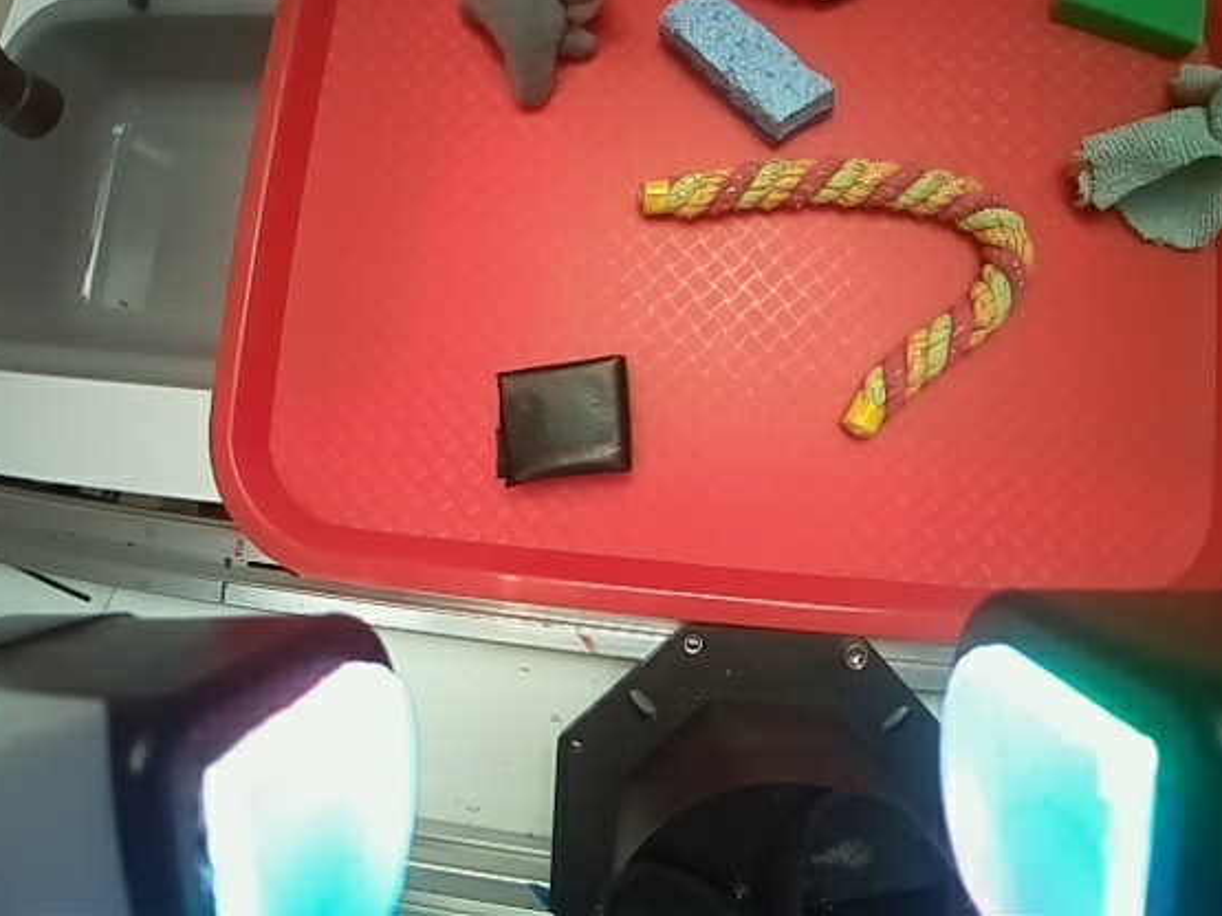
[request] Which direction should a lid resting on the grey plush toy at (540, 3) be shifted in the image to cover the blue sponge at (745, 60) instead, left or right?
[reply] right
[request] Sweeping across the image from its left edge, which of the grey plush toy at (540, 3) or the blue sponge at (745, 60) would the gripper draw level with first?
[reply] the grey plush toy
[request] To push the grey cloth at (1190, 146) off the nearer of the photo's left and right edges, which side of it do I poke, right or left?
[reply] left
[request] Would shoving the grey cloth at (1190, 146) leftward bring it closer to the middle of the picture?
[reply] yes
